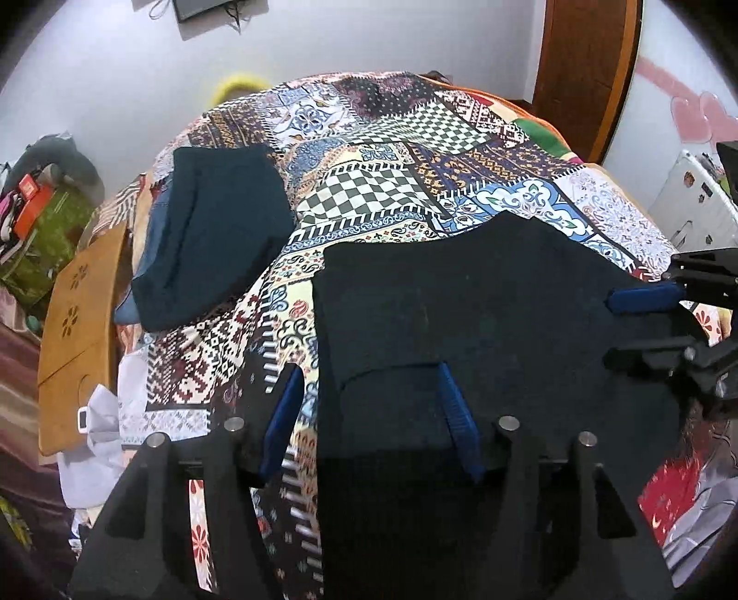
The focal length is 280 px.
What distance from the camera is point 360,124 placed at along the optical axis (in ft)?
1.72

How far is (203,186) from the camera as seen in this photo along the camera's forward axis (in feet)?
1.25

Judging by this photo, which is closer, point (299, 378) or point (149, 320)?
point (299, 378)

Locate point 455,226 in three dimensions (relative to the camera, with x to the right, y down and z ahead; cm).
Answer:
(9.2, -7.6, 28.7)

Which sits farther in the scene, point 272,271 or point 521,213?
point 521,213

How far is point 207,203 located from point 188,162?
0.10 metres

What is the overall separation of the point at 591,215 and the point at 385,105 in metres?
0.49

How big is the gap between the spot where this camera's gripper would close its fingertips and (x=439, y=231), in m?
0.19

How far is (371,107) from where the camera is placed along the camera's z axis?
1.757 feet

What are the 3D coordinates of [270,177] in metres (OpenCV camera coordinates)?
(-0.164, -0.202, 0.424)

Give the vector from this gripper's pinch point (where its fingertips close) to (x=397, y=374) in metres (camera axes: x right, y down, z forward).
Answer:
(0.013, -0.001, -0.009)

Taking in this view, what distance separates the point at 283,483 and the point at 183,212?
0.40m

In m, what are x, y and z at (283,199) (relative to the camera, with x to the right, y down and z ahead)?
(-0.122, -0.141, 0.377)

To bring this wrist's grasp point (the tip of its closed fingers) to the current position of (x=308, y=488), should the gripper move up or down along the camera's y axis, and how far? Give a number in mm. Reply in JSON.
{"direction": "down", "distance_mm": 64}

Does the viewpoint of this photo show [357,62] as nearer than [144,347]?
No

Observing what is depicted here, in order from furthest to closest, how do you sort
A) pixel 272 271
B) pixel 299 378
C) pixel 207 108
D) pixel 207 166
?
pixel 207 108
pixel 207 166
pixel 272 271
pixel 299 378

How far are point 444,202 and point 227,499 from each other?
1.107 feet

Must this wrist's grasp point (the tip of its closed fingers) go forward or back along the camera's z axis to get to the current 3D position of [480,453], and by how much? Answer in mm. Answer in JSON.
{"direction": "back", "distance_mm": 66}

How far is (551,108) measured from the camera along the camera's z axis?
149.1 cm

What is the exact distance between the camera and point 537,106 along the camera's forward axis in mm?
1615

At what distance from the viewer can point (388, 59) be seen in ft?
3.86

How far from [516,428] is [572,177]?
1.343 feet

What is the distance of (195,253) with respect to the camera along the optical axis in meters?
0.33

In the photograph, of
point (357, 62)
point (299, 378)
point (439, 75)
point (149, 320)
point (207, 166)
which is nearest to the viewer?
point (299, 378)

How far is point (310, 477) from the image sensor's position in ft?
0.41

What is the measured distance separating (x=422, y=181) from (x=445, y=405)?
308mm

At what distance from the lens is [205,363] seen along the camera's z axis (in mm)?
279
